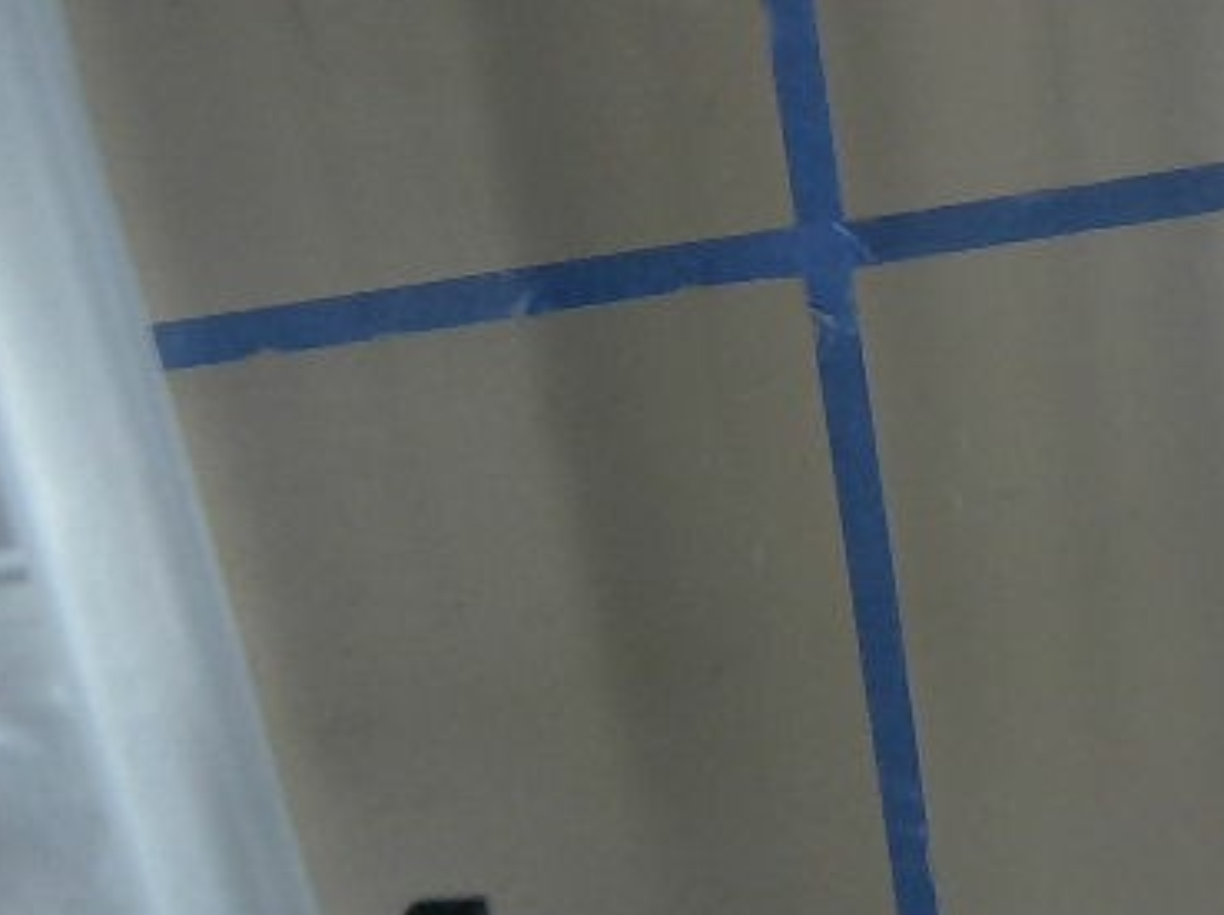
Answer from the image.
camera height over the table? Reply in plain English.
It's 307mm up.

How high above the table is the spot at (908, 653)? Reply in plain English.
Its height is 0mm.

